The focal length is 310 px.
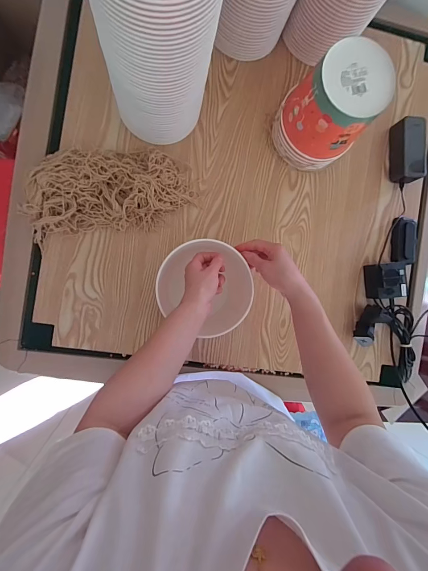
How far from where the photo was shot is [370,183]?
0.70 meters

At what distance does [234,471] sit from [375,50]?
641 mm

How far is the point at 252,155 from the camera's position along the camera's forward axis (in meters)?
0.66

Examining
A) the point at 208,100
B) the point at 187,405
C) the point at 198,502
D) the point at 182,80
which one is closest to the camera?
the point at 198,502

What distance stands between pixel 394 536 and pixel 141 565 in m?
0.20

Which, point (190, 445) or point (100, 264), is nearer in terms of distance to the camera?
point (190, 445)

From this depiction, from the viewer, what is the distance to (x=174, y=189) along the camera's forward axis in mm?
594

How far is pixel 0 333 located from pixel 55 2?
666mm

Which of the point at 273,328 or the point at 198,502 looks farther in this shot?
the point at 273,328

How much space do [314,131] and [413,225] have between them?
1.090 feet

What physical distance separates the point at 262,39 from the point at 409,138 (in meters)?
0.37

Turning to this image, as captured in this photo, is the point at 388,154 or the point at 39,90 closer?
the point at 39,90

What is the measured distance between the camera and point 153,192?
1.869ft

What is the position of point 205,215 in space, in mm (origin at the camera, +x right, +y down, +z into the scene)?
(-18, -148, 645)

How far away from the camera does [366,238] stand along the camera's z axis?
0.70 metres

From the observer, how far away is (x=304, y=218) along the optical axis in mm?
680

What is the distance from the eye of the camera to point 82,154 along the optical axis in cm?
56.2

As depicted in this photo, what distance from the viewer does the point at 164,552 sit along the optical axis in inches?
8.15

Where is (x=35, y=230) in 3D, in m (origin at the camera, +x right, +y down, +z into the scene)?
(-0.341, -0.104, 0.583)

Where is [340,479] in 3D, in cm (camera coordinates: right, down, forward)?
(13.5, 20.6, 32.4)

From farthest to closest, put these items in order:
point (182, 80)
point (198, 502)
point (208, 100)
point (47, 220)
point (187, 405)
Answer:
point (208, 100), point (47, 220), point (182, 80), point (187, 405), point (198, 502)

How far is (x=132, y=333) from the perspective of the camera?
0.63m

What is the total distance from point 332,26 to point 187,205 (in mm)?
450
